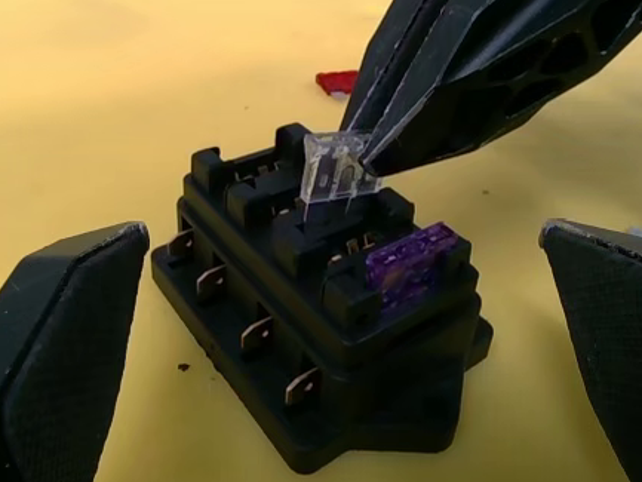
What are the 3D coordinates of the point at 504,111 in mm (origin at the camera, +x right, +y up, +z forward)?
(35, 25, 109)

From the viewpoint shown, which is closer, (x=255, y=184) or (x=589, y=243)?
(x=589, y=243)

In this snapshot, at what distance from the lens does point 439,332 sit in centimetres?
11.1

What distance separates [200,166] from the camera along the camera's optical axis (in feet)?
0.421

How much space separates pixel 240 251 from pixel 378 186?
0.101 feet

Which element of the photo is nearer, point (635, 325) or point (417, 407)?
point (635, 325)

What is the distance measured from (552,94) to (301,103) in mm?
128

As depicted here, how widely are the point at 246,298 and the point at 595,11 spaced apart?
82mm

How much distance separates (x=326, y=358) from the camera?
0.340 feet

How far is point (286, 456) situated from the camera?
106mm

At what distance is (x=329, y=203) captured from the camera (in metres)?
0.109

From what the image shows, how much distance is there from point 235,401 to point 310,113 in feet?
0.424

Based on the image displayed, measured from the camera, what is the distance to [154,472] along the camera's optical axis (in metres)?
0.104

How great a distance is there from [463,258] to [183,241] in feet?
0.216

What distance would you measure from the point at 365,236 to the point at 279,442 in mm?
41

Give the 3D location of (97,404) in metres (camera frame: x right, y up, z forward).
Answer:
(-0.030, -0.022, 0.077)

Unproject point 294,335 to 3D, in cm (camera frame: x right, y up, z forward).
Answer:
(-0.5, -1.7, 10.8)

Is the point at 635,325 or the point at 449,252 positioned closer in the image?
the point at 635,325

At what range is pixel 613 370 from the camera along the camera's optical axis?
8.5cm

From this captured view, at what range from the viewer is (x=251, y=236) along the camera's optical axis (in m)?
0.117

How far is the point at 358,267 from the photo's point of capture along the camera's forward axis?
0.333 ft
